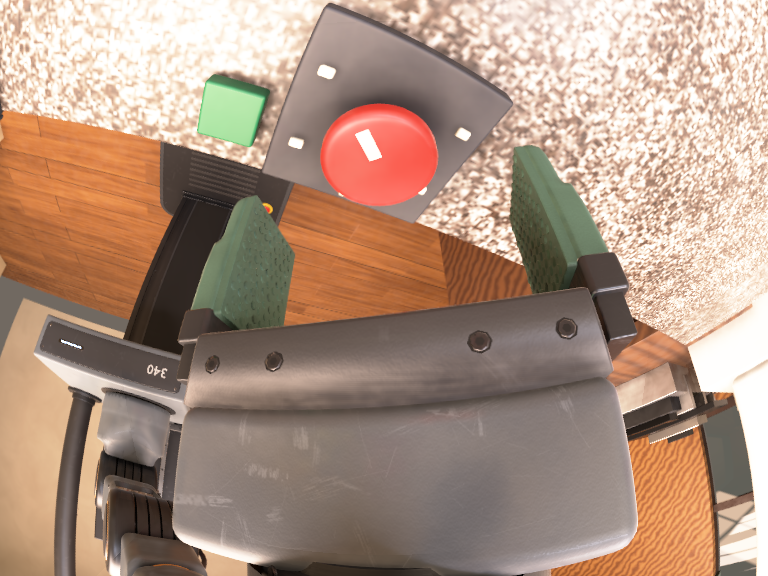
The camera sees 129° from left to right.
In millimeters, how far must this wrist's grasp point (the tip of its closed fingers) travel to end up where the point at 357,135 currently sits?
38

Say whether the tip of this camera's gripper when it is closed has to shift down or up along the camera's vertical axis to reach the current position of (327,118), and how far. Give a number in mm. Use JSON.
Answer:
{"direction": "up", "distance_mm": 56}

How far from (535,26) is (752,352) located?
0.785 metres

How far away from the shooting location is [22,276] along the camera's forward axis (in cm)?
169.4

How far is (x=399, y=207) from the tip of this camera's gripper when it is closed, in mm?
89

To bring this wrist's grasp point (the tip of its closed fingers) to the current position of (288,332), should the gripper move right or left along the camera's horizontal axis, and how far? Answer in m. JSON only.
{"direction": "left", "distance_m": 0.023}

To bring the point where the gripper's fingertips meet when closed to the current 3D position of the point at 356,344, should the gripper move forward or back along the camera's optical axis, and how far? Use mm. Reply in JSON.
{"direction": "back", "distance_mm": 59}

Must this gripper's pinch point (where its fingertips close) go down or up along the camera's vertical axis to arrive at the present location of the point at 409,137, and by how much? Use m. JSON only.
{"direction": "up", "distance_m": 0.034}

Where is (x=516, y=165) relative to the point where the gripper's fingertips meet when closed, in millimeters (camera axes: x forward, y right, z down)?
(-22, 43, -10)

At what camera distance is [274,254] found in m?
0.130

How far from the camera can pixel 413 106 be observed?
0.507ft

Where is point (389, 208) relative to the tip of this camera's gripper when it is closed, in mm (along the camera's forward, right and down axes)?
(87, 2, -19)

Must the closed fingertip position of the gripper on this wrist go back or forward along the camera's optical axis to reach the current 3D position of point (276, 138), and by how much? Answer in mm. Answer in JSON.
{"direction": "forward", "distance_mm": 40}

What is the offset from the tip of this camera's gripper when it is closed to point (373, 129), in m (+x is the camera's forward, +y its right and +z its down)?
(0.008, -0.007, -0.036)

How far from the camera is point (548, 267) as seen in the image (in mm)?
89

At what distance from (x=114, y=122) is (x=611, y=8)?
11.58 inches

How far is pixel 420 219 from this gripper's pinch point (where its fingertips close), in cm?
11.6

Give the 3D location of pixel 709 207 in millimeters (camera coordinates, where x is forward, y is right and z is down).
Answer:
(208, 306, -76)

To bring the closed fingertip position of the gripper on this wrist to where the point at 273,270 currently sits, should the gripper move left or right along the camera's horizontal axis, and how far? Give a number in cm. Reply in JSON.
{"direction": "left", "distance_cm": 4.5}

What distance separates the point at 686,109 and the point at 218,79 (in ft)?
0.944
